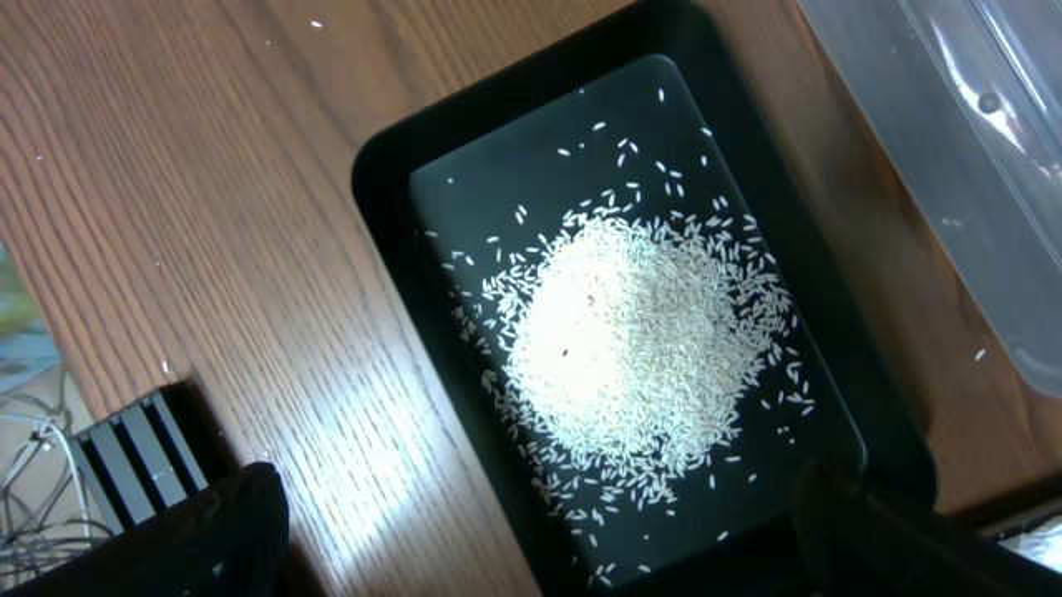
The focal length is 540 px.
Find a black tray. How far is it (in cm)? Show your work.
Position in the image: (443, 184)
Endpoints: (462, 421), (821, 242)
Size in the image = √((821 − 462)² + (421 − 242)²) = 401 px
Actual size ≈ 19.7 cm
Depth = focal length × actual size / size in the image = 540 × 19.7 / 401 = 26.5 cm
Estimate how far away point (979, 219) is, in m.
0.27
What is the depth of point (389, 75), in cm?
29.2
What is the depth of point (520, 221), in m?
0.28
